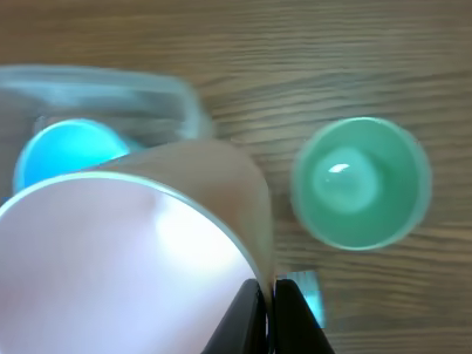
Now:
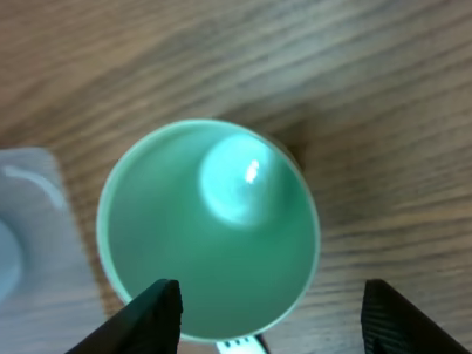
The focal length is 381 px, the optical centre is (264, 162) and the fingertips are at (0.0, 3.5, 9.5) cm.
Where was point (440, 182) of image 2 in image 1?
out of view
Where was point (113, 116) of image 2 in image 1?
[266, 113]
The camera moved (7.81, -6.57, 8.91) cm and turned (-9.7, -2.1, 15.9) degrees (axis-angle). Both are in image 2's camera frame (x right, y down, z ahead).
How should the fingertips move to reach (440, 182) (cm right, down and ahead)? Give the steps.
Match in image 1: out of view, so can't triangulate
Depth ≈ 19.4 cm
Right of the camera = (x - centre x) · depth / focal length = (440 - 264) · 19.4 / 381 = 9.0 cm
Down from the camera = (y - centre y) · depth / focal length = (182 - 162) · 19.4 / 381 = 1.0 cm
From the fingertips = (right, down, depth) - fingertips = (9.0, 1.0, 19.4) - (0.0, 3.5, 9.5) = (9.0, -2.5, 9.9) cm
Between the fingers? no
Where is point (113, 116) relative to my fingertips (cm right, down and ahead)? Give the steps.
Match in image 1: (266, 113)
Lens distortion: small
Corrected for the turn = (266, 113) rotated by (9.7, 2.1, -15.9) degrees = (257, 46)
Shift in x = 257 - 113 = 144 px
Pixels from centre = 257 - 264 = -7 px
Depth = (focal length · move right - pixels from centre · move ahead) / shift = (381 · 7.81 - (-7) · 8.91) / 144 = (2975.61 - (-62.37)) / 144 = 3037.98 / 144 = 21.1 cm
Right of the camera = (x - centre x) · depth / focal length = (113 - 264) · 21.1 / 381 = -8.4 cm
Down from the camera = (y - centre y) · depth / focal length = (116 - 162) · 21.1 / 381 = -2.5 cm
From the fingertips = (right, down, depth) - fingertips = (-8.4, -2.5, 21.1) - (0.0, 3.5, 9.5) = (-8.4, -6.0, 11.6) cm
Between the fingers? no
